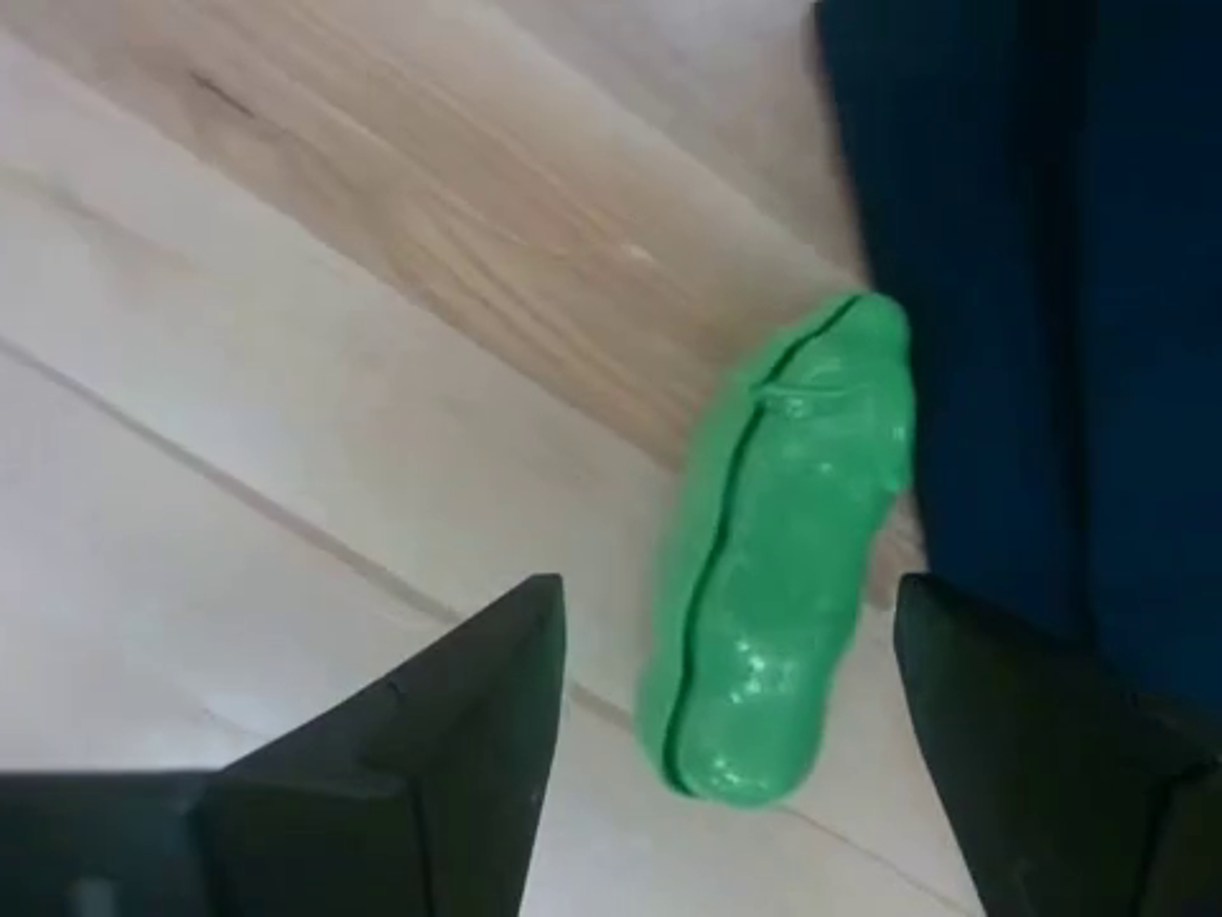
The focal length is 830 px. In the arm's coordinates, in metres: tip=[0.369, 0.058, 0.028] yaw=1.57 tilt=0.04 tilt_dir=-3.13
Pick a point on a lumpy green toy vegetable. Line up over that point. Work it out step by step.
Lumpy green toy vegetable: pixel (772, 551)
Spot straight below the gripper: (728, 569)
Offset right in the picture ≈ 0.007 m
Offset up in the picture ≈ 0.002 m
Picture right, in the arm's axes = (cos(yaw), sin(yaw)) = (cos(1.57), sin(1.57)) = (0.001, 1.000)
Picture up, in the arm's axes = (-sin(yaw), cos(yaw)) = (-1.000, 0.001)
Move = offset right * picture right + offset up * picture up = 0.007 * (0.001, 1.000) + 0.002 * (-1.000, 0.001) = (-0.002, 0.007) m
Target = tip + move = (0.369, 0.058) + (-0.002, 0.007) = (0.367, 0.065) m
Length of the move = sqrt((-0.002)^2 + 0.007^2) = 0.007 m
Lined up already (within 0.02 m)? 0.007 < 0.02, so yes
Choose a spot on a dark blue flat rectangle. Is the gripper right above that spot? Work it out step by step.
Dark blue flat rectangle: pixel (1162, 306)
Spot straight below the gripper: (728, 569)
Offset right in the picture ≈ 0.069 m
Offset up in the picture ≈ 0.035 m
Picture right, in the arm's axes = (cos(yaw), sin(yaw)) = (cos(1.57), sin(1.57)) = (0.001, 1.000)
Picture up, in the arm's axes = (-sin(yaw), cos(yaw)) = (-1.000, 0.001)
Move = offset right * picture right + offset up * picture up = 0.069 * (0.001, 1.000) + 0.035 * (-1.000, 0.001) = (-0.035, 0.069) m
Target = tip + move = (0.369, 0.058) + (-0.035, 0.069) = (0.334, 0.127) m
Length of the move = sqrt((-0.035)^2 + 0.069^2) = 0.077 m
Lined up (within 0.02 m)? 0.077 >= 0.02, so no
